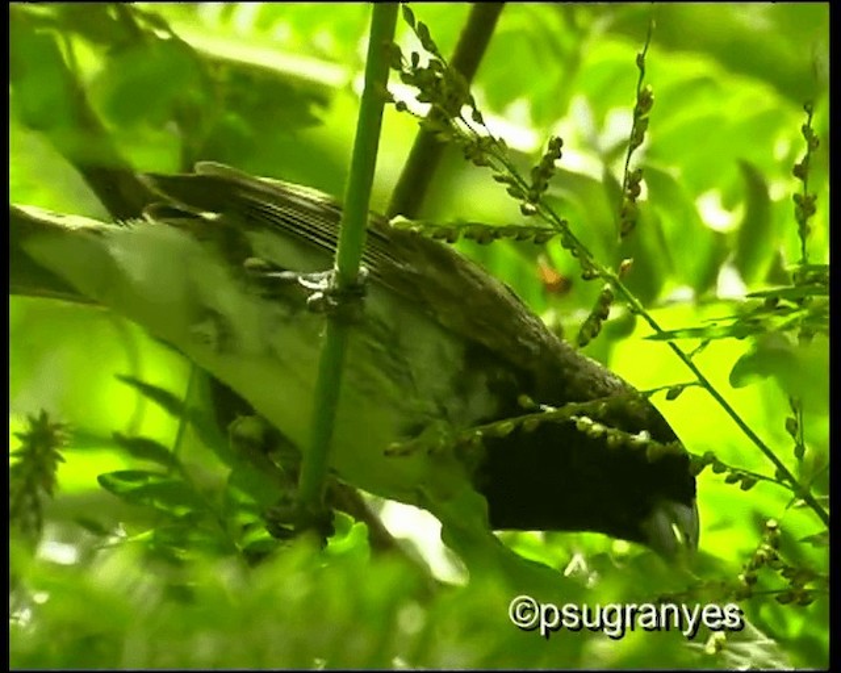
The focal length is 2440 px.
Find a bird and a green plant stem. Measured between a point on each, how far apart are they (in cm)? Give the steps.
Bird: pixel (393, 362), depth ≈ 36.0 cm
Green plant stem: pixel (659, 330), depth ≈ 29.5 cm
Gap across the image ≈ 3.3 cm
Depth gap = 36.0 − 29.5 = 6.5 cm
Total distance = √(gap across the image² + depth gap²) = √(3.3² + 6.5²) = 7.3 cm
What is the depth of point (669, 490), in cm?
32.0
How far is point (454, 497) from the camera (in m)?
0.311
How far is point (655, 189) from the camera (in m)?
0.377
